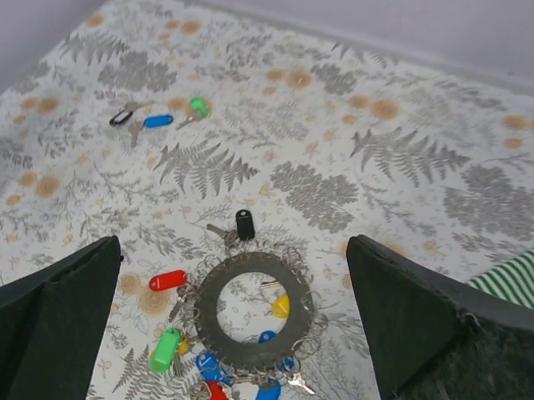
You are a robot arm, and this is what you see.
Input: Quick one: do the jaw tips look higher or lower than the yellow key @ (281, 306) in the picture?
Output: In the picture, the jaw tips appear higher than the yellow key @ (281, 306).
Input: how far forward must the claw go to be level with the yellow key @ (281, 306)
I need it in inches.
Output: It's 4.5 in.
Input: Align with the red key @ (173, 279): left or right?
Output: Left, no doubt.
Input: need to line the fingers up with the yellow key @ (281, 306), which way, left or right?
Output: Easy: right.
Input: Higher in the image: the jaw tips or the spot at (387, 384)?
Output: The jaw tips are higher in the image.
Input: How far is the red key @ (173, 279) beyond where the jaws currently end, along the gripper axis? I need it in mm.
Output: 154 mm ahead.
